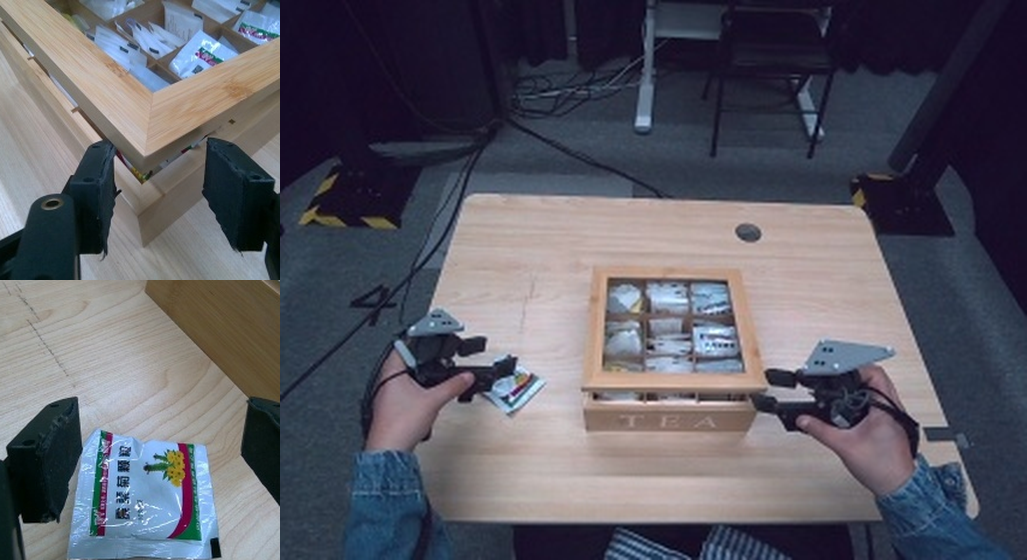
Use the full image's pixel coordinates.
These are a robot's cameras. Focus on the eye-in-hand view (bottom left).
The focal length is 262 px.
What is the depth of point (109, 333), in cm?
21.5
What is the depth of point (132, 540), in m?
0.131
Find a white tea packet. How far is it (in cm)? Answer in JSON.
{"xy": [149, 499], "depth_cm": 14.3}
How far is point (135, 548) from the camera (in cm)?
13.0
